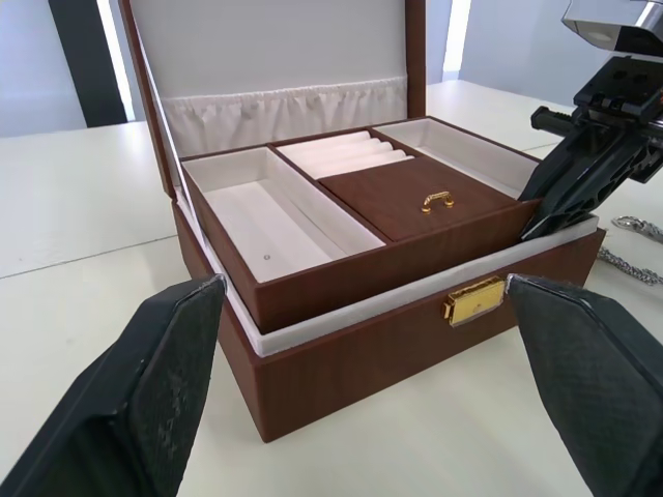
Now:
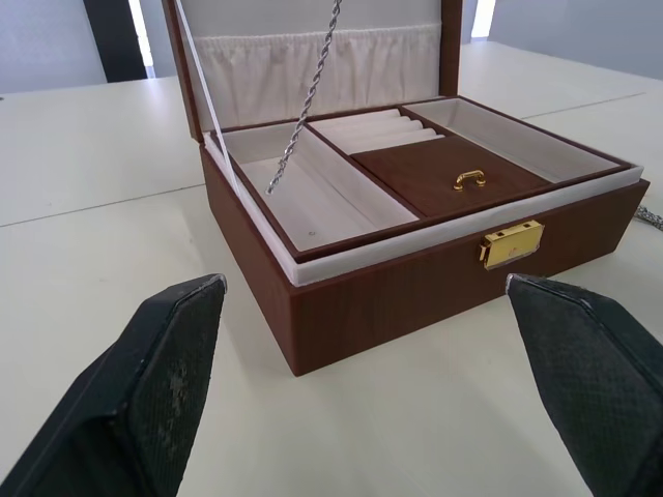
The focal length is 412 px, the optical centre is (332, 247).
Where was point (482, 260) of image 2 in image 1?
[447, 318]
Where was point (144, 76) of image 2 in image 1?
[124, 120]
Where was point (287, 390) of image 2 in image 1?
[259, 459]
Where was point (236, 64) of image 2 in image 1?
[208, 121]
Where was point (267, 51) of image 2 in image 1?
[238, 108]
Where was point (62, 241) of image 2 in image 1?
[30, 301]
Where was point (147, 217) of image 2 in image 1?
[119, 272]
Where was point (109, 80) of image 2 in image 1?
[88, 124]
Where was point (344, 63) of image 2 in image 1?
[314, 116]
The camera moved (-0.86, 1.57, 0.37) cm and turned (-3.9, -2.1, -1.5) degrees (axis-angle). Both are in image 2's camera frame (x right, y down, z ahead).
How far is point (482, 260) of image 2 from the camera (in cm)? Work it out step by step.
In image 1: (447, 318)
Lens distortion: small
Without the rotation = (447, 318) rotated by (3.9, 2.1, 1.5) degrees = (461, 293)
Shift in y = 293 - 260 = 33 px
Pixels from centre = 293 - 247 = 46 px
Depth = (focal length * move down - pixels from centre * move ahead) / shift = (412 * 1.57 - 46 * 0.37) / 33 = (646.84 - 17.02) / 33 = 629.82 / 33 = 19.1 cm
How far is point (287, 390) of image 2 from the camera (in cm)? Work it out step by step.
In image 1: (259, 459)
Lens distortion: small
Without the rotation = (259, 459) rotated by (3.9, 2.1, 1.5) degrees = (272, 422)
Shift in y = 422 - 390 = 32 px
Pixels from centre = 422 - 247 = 175 px
Depth = (focal length * move down - pixels from centre * move ahead) / shift = (412 * 1.57 - 175 * 0.37) / 32 = (646.84 - 64.75) / 32 = 582.09 / 32 = 18.2 cm
